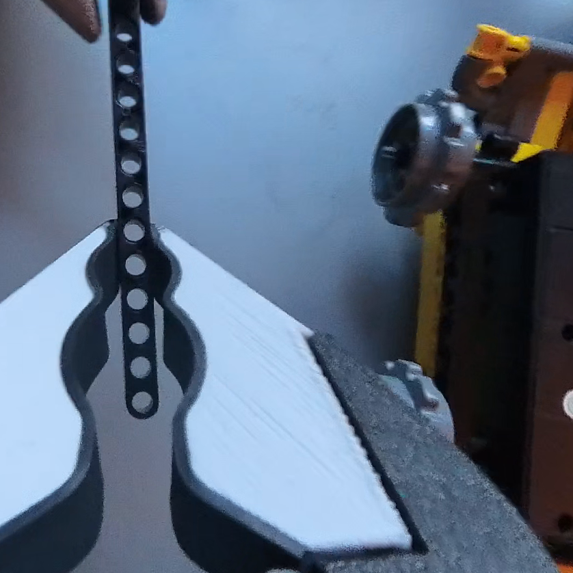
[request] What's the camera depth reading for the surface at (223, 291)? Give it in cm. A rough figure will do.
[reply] 11
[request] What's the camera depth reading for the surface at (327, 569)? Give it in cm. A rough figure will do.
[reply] 7
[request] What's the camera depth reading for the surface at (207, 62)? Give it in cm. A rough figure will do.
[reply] 22
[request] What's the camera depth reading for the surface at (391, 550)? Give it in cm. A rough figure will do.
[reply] 7
